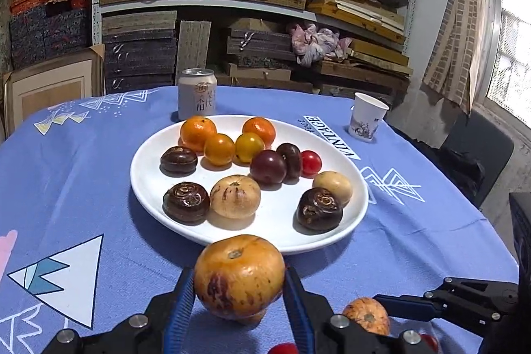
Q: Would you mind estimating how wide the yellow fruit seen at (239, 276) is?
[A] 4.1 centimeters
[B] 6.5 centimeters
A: A
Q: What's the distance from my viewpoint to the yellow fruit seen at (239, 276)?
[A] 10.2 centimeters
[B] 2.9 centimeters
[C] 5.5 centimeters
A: A
